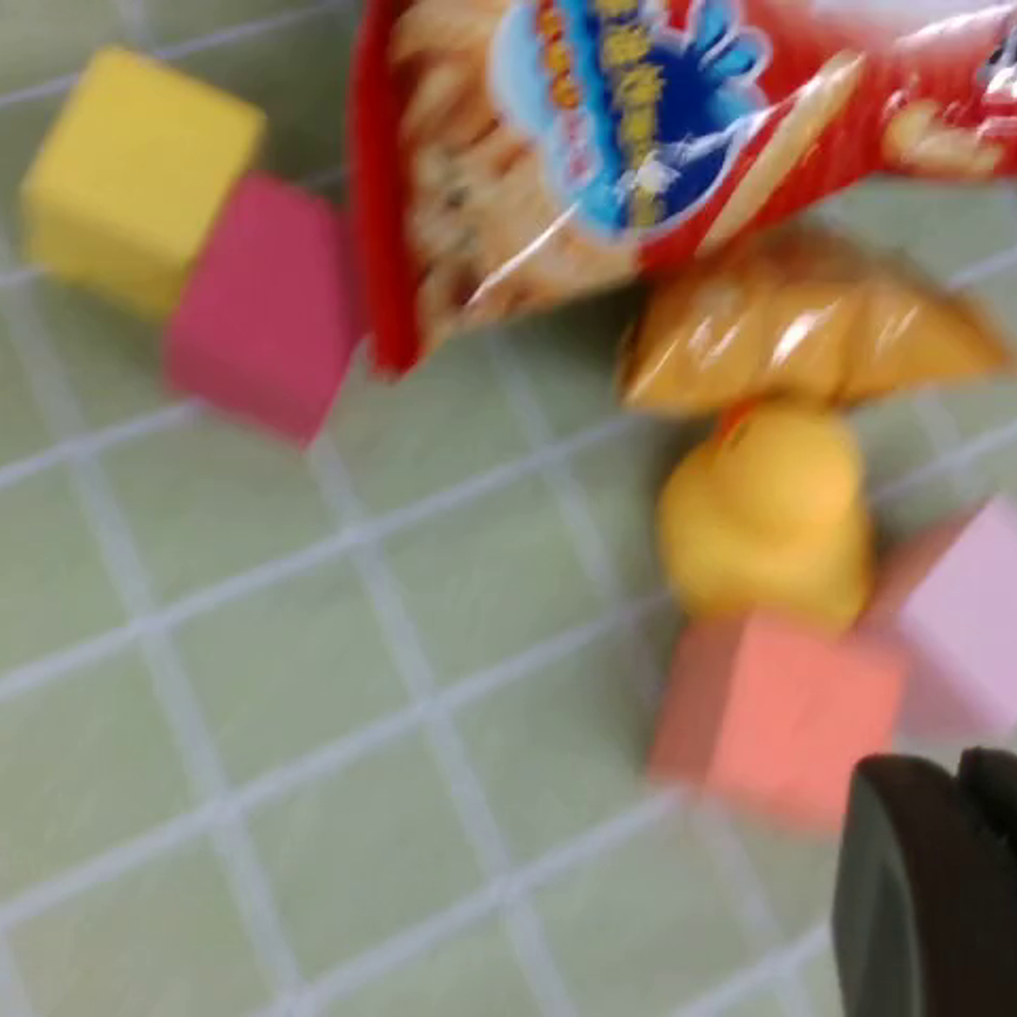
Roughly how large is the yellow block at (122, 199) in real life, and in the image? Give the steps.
True size: about 5.0 cm
Opposite edges: (79, 282), (188, 76)
Apparent size = sqrt((188 - 79)^2 + (282 - 76)^2) = 233 px
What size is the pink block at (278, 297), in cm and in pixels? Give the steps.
True size: about 4.9 cm
Opposite edges: (229, 410), (322, 199)
Apparent size = sqrt((322 - 229)^2 + (410 - 199)^2) = 231 px
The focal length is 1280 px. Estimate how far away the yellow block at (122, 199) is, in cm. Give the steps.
Distance from the camera = focal length * true size / apparent size = 1280 * 5.0 / 233 = 27.5 cm
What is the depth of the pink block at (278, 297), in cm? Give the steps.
Distance from the camera = focal length * true size / apparent size = 1280 * 4.9 / 231 = 27.2 cm
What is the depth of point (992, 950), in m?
0.08
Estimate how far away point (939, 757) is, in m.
0.30
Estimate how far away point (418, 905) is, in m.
0.27
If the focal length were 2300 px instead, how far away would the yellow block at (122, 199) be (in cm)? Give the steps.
Distance from the camera = focal length * true size / apparent size = 2300 * 5.0 / 233 = 49.4 cm
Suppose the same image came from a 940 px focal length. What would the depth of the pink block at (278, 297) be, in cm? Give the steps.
Distance from the camera = focal length * true size / apparent size = 940 * 4.9 / 231 = 19.9 cm
